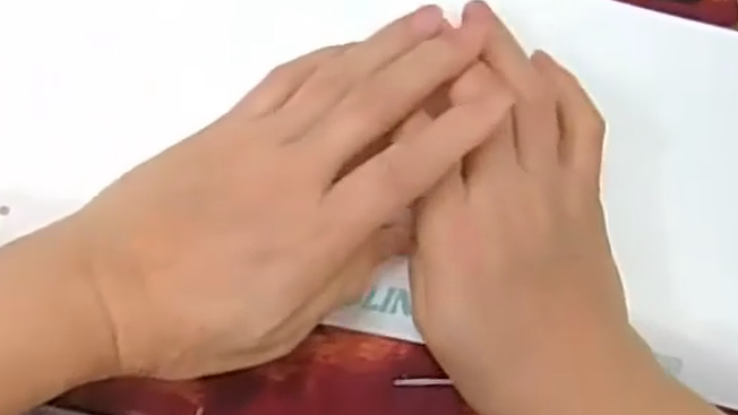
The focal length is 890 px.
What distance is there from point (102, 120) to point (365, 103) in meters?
0.105

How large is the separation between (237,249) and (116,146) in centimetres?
7.5

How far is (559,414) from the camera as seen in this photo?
32.6 centimetres

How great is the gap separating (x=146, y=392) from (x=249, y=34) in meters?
0.146

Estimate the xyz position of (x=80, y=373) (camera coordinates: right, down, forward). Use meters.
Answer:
(-0.096, 0.054, 0.300)

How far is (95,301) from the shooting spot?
29.6cm

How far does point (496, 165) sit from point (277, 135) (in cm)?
8.2

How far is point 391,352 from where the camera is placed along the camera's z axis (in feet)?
1.206

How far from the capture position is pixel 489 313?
0.326 meters

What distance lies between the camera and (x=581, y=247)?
13.20 inches

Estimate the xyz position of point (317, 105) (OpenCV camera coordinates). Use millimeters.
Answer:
(-19, -37, 313)

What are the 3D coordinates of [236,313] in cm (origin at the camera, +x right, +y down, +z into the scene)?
(-4.5, 3.5, 30.0)

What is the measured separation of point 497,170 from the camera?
330 millimetres

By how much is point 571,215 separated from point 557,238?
1.3 centimetres

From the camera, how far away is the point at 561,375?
323mm

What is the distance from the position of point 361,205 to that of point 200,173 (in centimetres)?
5.9

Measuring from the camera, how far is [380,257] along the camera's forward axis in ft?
1.079

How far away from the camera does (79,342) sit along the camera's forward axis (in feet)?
0.966
